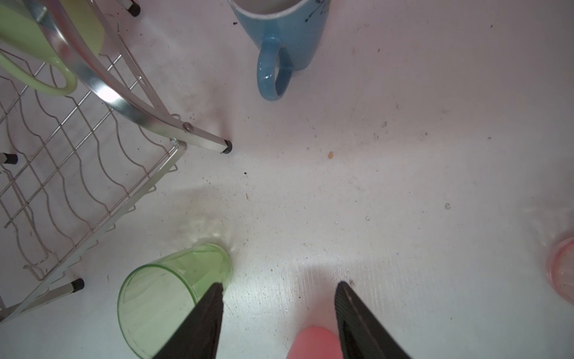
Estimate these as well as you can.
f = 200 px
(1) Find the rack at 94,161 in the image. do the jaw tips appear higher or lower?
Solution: lower
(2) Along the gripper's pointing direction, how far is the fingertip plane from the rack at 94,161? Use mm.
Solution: 218 mm
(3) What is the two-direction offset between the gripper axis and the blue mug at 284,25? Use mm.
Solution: 8 mm to the right, then 115 mm up
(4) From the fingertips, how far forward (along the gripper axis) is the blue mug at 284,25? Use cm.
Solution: 11.1 cm
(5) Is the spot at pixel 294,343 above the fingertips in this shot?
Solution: no
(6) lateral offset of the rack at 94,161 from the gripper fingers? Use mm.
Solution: 265 mm to the left
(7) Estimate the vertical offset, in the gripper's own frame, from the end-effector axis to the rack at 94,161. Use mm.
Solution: 24 mm down
